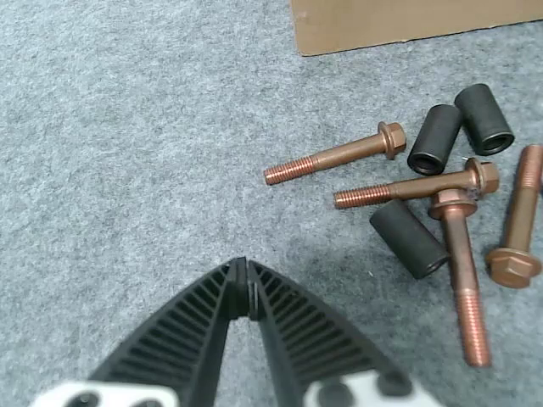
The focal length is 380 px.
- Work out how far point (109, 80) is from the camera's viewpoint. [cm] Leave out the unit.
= 19.0
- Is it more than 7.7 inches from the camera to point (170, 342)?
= no
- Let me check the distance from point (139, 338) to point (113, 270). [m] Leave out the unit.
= 0.073
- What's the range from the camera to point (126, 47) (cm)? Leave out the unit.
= 19.9
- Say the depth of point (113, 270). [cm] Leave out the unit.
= 15.5
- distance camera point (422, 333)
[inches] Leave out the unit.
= 5.6
